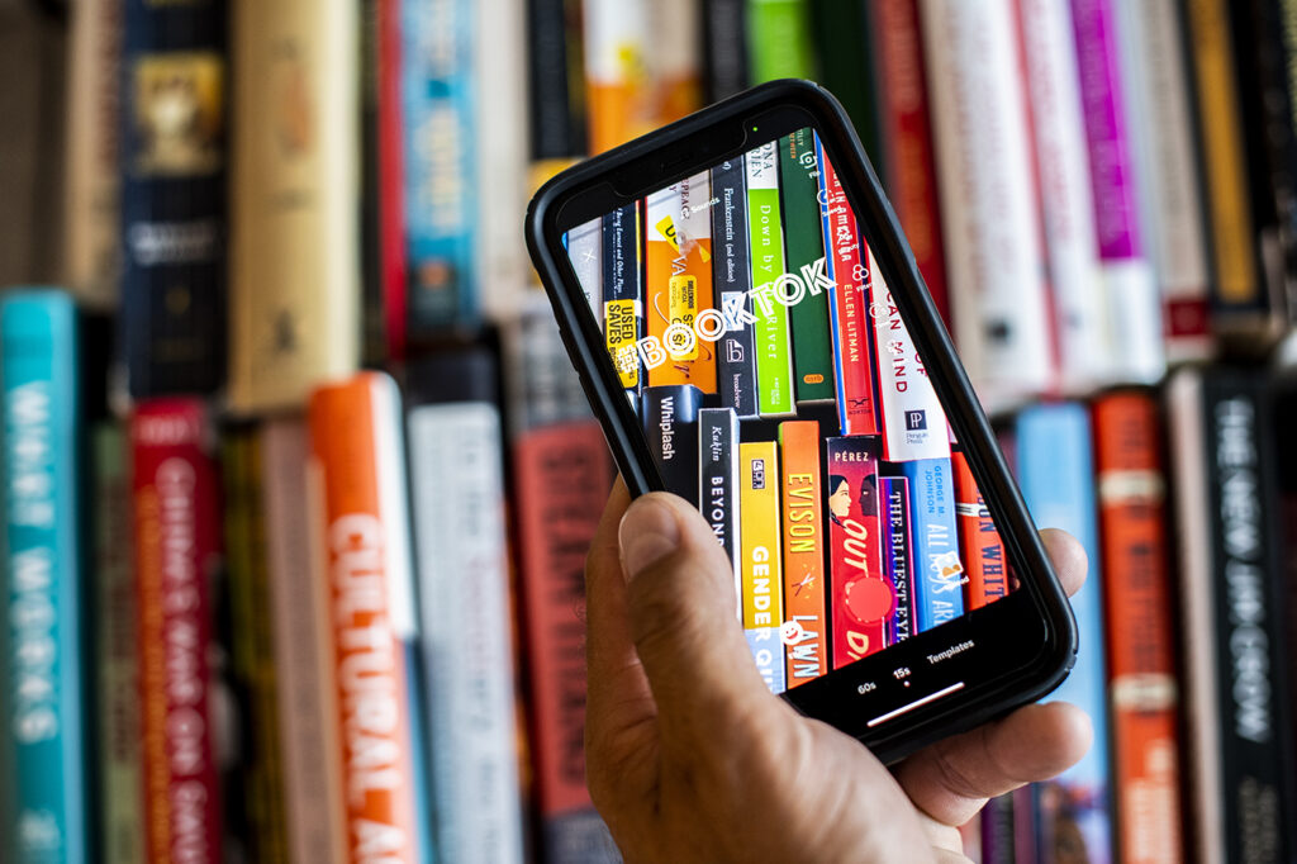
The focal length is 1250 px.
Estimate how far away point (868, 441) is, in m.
0.29
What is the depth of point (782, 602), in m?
0.29
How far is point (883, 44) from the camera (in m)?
0.39
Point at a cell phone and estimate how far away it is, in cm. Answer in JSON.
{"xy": [807, 413], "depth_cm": 29.0}
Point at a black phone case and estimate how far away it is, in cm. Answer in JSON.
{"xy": [921, 323], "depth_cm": 28.6}
